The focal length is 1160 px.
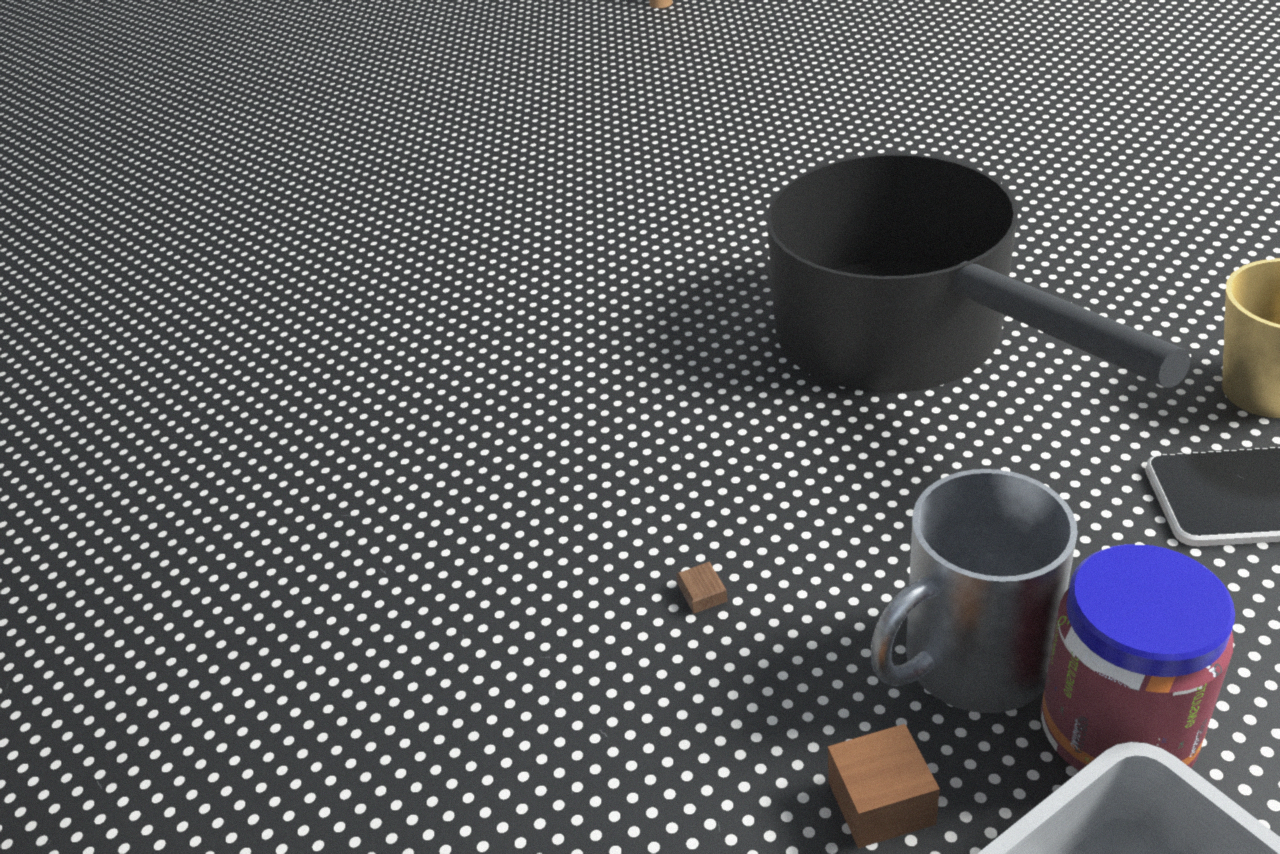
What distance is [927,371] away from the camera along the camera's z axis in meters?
0.788

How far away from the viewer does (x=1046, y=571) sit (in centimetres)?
53.2

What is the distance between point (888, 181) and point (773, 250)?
0.452 ft

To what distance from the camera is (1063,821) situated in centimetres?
50.3

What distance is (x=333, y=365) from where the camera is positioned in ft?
2.962

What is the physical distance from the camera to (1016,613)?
54.5 cm

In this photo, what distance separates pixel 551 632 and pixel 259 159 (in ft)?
2.475

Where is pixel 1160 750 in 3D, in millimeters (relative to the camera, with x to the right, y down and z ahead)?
(228, 142, 507)

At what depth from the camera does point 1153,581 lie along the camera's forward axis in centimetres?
52.1

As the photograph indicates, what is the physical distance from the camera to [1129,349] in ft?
2.037

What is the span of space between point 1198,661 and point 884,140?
0.695 meters

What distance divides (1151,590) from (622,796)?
0.271m

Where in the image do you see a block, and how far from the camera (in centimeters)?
(882, 785), 53.6 centimeters

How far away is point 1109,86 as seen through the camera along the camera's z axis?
43.82 inches

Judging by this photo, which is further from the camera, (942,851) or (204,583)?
(204,583)

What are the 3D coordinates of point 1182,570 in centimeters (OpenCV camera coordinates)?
(24.5, 6.5, 52.3)

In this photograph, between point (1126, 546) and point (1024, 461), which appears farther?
point (1024, 461)

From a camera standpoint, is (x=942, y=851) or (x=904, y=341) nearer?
(x=942, y=851)

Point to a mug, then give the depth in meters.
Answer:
(976, 615), 0.550 meters
